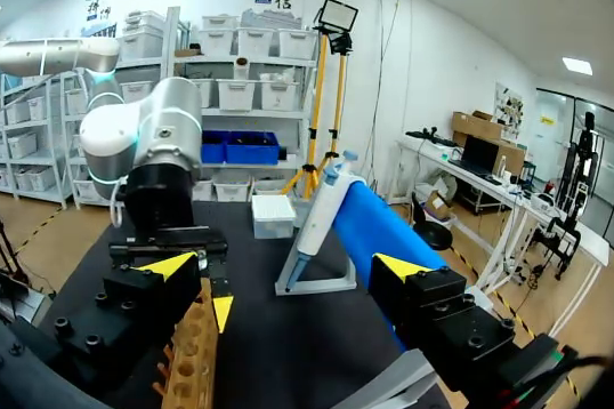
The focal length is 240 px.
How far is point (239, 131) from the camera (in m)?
2.31
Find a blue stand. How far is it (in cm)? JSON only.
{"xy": [385, 241], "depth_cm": 19.5}
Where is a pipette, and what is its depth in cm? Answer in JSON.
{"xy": [317, 219], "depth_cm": 29.0}
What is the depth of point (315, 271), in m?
0.49
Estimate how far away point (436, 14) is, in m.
2.19
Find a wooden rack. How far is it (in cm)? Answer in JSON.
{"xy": [190, 362], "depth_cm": 19.5}
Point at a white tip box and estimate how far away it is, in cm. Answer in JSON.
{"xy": [272, 213], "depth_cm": 60.6}
